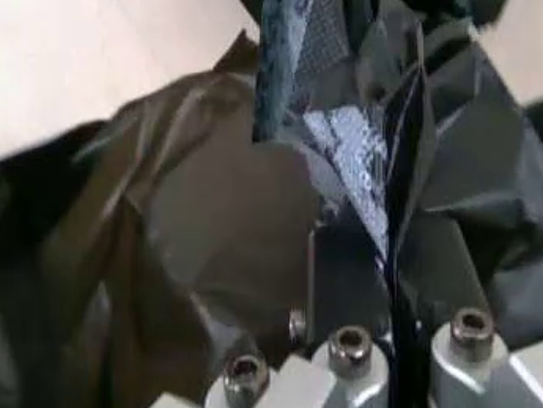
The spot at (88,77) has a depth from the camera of 0.58 m.
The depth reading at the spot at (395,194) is 0.11 m.
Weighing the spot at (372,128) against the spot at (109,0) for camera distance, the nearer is the spot at (372,128).
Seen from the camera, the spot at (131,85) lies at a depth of 0.58 m.
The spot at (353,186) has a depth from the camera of 0.11 m.
